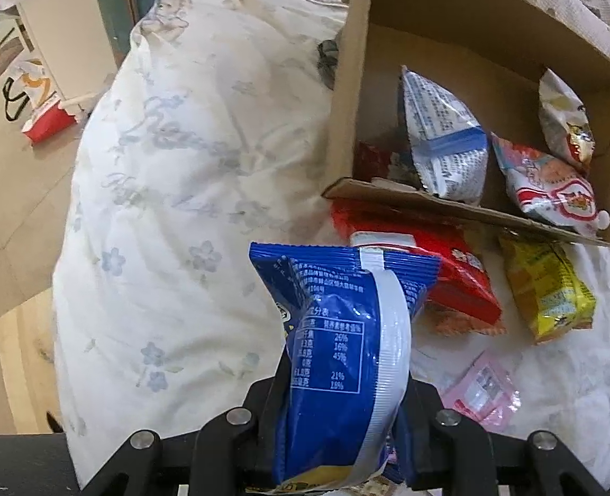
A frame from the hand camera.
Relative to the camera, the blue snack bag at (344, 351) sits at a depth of 8 centimeters.
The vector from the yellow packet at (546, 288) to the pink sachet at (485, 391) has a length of 9 centimeters.
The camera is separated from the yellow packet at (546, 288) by 20 centimeters.
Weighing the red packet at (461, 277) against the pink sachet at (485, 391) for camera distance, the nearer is the red packet.
